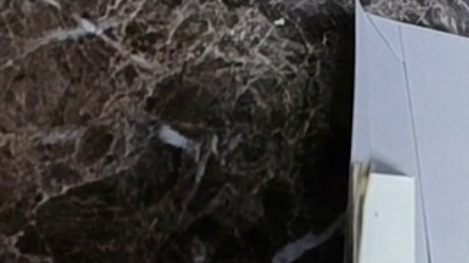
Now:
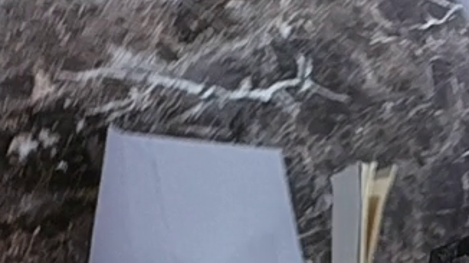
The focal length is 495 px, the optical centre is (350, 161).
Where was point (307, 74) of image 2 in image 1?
out of view
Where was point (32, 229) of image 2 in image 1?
[273, 16]
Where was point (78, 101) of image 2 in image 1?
out of view
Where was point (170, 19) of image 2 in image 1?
out of view
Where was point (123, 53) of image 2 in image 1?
out of view
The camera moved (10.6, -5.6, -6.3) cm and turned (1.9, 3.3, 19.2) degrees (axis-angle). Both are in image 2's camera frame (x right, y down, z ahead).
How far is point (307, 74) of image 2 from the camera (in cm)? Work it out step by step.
In image 1: out of view, so can't triangulate
Depth ≈ 37.4 cm
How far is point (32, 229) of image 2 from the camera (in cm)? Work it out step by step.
In image 1: (273, 16)
Lens distortion: too large to triangulate
Depth ≈ 19.1 cm
